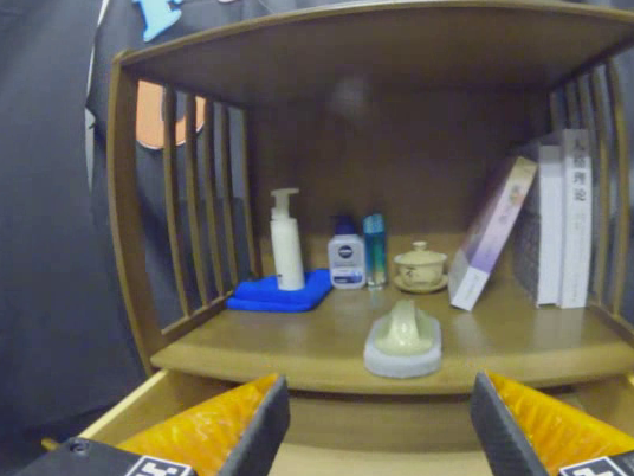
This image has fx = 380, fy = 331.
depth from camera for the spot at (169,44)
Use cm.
~33.2 centimetres
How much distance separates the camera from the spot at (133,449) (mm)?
~84 millimetres
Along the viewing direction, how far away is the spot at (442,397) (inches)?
~17.3 inches
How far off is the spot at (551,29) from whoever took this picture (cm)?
~26.4 centimetres
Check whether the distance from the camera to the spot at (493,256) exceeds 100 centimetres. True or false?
false
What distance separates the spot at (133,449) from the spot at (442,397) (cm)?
~44.9 centimetres
